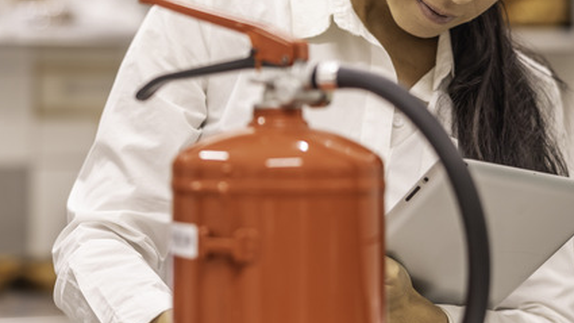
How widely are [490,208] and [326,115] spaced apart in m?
0.27

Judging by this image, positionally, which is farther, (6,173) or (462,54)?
(6,173)

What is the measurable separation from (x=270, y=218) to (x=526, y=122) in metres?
0.47

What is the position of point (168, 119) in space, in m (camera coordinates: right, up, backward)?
(-0.10, 0.03, -1.02)

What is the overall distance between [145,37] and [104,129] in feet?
0.28

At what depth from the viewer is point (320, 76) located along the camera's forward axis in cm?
72

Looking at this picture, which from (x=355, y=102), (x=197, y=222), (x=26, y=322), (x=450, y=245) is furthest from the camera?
(x=26, y=322)

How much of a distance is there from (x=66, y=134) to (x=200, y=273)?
2.32 metres

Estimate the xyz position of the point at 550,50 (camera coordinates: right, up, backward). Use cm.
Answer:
(62, 26, -295)

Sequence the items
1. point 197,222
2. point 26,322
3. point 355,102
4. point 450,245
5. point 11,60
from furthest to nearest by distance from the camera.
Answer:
point 11,60, point 26,322, point 355,102, point 450,245, point 197,222

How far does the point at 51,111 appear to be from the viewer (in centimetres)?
295

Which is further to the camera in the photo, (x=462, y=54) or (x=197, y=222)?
(x=462, y=54)

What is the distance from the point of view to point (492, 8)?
112cm

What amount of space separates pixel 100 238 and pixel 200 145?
0.29 m

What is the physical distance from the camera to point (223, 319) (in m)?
0.69

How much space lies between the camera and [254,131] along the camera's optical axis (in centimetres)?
72

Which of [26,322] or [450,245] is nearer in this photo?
[450,245]

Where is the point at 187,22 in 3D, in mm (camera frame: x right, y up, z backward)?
(-85, 119, -1043)

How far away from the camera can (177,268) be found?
0.72 m

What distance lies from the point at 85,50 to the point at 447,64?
1980mm

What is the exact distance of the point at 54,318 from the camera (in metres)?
2.35

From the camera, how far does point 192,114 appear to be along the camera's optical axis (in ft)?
3.40

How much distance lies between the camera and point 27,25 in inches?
103
